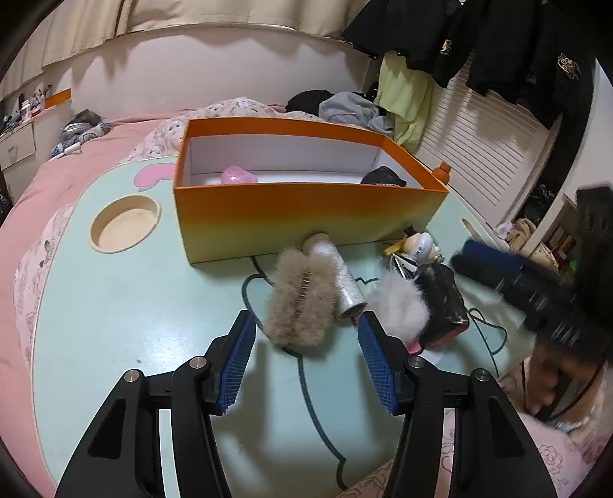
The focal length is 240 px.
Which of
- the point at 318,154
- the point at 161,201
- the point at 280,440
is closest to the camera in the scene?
the point at 280,440

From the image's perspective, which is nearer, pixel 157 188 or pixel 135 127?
pixel 157 188

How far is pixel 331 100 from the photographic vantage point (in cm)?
104.2

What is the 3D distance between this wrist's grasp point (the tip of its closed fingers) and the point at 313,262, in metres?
0.032

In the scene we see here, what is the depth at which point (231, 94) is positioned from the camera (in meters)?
1.061

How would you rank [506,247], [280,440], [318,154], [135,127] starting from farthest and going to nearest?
1. [135,127]
2. [506,247]
3. [318,154]
4. [280,440]

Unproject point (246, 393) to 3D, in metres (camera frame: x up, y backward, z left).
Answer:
(-0.078, -0.116, 0.034)

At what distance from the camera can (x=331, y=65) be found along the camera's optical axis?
1061mm

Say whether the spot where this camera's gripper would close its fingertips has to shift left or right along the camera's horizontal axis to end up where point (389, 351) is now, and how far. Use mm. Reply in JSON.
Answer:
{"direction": "right", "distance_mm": 33}

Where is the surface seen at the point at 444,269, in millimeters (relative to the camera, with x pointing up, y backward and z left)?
(-9, -161, -110)

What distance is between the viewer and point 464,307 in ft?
0.467

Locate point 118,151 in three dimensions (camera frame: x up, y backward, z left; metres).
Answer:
(0.441, -0.679, 0.777)

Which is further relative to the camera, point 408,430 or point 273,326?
point 273,326

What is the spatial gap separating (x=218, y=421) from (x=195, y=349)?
0.153ft

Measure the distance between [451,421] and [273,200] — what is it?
0.201 m

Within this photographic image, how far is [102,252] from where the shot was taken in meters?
0.146

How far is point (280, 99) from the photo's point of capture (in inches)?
45.90

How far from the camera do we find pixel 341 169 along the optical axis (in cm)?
27.9

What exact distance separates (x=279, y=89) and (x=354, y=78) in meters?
0.486

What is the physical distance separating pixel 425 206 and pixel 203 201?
0.616 ft

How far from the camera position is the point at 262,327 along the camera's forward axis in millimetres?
146

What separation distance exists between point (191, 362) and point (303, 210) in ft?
0.382

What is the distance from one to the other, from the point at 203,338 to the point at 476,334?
0.782 ft

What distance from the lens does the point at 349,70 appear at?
1105mm

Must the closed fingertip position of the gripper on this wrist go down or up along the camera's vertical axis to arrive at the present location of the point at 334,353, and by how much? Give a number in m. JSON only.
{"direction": "down", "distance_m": 0.028}

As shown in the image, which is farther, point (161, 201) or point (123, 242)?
point (161, 201)

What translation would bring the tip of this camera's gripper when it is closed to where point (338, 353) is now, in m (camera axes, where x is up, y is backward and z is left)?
(-0.029, -0.015, -0.022)
